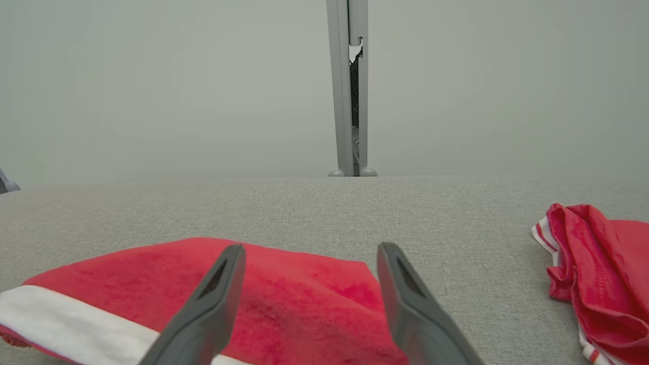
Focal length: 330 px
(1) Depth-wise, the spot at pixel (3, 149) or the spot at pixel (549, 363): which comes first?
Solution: spot at pixel (549, 363)
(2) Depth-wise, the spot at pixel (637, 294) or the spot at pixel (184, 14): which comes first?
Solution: spot at pixel (637, 294)
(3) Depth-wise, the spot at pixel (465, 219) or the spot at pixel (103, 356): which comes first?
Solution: spot at pixel (103, 356)
